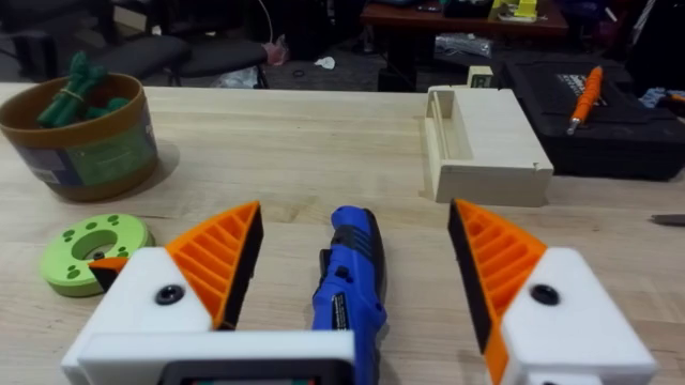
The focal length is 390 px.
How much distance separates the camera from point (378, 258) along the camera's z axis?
331 millimetres

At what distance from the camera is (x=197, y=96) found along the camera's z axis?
63.8cm

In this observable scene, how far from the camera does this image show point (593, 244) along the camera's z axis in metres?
0.38

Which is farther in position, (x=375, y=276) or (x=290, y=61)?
(x=290, y=61)

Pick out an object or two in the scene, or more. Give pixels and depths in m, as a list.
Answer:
- blue screwdriver [348,279]: 0.304 m
- black tool case [599,107]: 0.460 m

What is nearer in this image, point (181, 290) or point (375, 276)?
point (181, 290)

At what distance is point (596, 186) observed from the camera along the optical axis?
0.45 metres

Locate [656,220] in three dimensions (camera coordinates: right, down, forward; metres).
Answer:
(0.318, 0.035, 0.401)

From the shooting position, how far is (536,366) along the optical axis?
100 millimetres

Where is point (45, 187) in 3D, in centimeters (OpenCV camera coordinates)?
(-35.2, 0.1, 45.6)

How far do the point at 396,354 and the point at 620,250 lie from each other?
245 millimetres

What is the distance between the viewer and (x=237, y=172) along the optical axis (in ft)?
1.56

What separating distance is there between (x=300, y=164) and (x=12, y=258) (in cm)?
30.2

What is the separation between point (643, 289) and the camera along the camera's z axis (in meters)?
0.34

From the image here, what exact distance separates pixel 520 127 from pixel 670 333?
238 millimetres

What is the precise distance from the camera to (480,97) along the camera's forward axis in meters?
0.51

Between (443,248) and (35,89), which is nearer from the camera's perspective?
(443,248)

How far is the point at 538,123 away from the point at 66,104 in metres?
0.53
